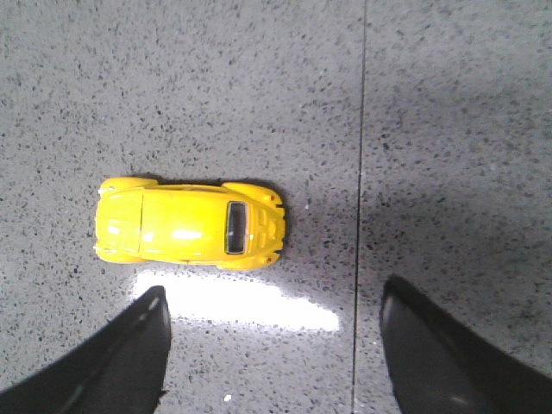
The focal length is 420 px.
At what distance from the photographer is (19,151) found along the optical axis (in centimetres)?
26.7

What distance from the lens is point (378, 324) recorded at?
0.744 feet

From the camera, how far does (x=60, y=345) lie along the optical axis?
25.5 centimetres

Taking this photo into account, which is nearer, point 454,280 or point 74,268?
point 454,280

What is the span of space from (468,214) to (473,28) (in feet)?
0.325

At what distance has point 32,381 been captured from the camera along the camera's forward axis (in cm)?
7.1

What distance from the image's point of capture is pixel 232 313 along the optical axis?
9.46 inches

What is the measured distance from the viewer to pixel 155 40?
0.257 metres

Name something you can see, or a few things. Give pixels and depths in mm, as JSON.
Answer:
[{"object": "yellow beetle", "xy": [191, 224], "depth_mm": 208}]

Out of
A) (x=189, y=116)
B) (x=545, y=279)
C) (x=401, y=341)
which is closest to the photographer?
(x=401, y=341)

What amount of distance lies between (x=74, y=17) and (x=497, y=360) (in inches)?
11.35

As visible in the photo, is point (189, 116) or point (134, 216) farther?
point (189, 116)

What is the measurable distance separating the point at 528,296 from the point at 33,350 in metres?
0.279

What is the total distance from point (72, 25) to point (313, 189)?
0.598 feet

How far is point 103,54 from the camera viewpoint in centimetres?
26.2

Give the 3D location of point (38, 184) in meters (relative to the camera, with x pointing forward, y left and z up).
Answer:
(0.264, 0.145, 0.008)

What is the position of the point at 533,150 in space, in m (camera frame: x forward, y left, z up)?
(0.219, -0.133, 0.024)

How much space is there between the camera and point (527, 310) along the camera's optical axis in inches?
8.48
